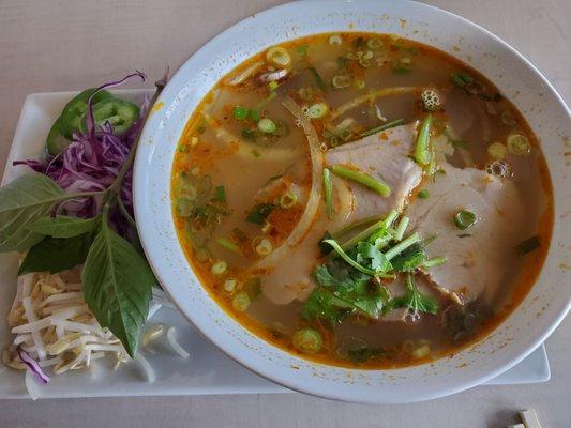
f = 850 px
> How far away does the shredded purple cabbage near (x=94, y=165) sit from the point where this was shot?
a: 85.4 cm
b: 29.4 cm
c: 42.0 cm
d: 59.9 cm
c: 42.0 cm
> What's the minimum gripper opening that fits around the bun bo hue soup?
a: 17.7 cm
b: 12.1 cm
a: 17.7 cm
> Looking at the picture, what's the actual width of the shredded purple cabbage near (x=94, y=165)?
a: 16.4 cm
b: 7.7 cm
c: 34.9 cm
b: 7.7 cm
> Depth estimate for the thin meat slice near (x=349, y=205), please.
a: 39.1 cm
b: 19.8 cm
a: 39.1 cm
